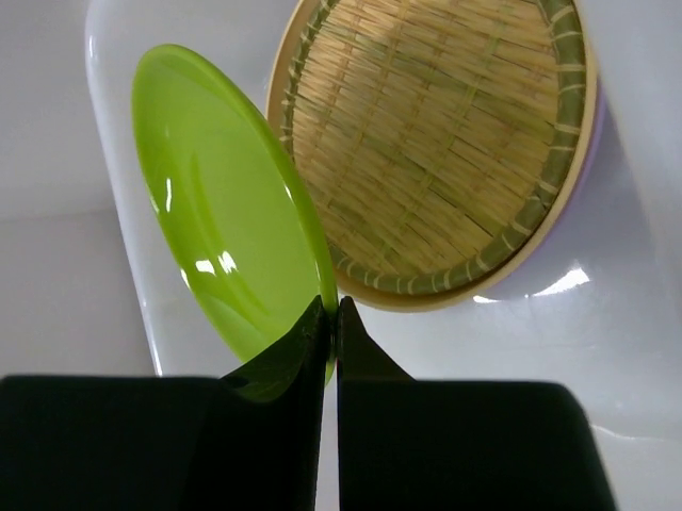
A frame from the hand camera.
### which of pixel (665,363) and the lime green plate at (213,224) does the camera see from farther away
the lime green plate at (213,224)

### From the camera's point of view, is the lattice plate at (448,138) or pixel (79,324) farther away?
pixel (79,324)

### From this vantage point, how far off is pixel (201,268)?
22.7 centimetres

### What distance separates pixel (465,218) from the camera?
19.7 centimetres

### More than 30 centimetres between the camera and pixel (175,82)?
no

